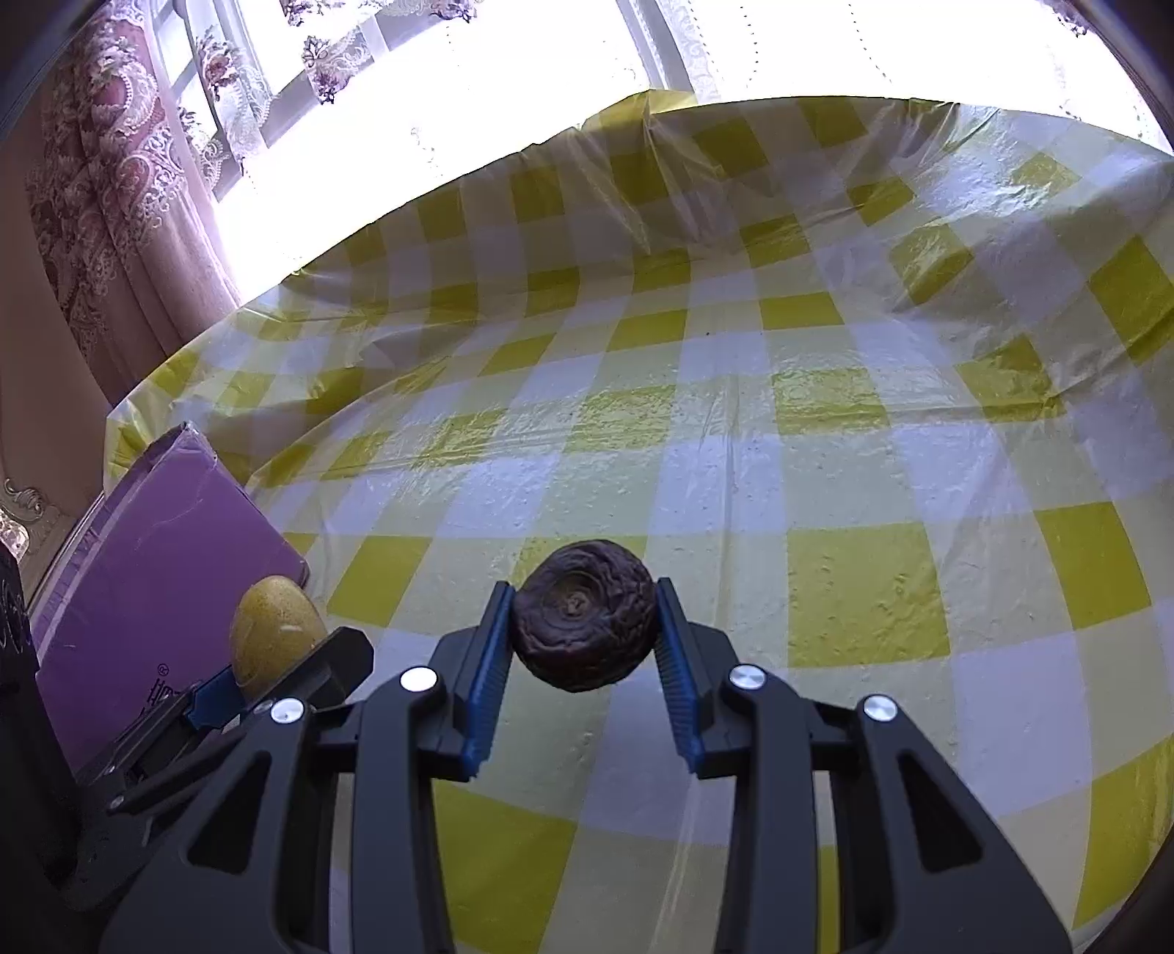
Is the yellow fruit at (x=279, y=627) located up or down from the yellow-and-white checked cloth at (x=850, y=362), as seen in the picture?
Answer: down
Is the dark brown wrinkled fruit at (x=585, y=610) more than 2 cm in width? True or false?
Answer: true
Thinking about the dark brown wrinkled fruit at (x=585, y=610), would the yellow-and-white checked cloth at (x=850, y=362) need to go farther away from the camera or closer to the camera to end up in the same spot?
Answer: closer
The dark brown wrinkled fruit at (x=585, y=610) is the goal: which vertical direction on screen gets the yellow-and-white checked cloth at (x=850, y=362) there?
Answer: down
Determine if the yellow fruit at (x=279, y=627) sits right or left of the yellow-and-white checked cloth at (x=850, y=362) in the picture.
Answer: left
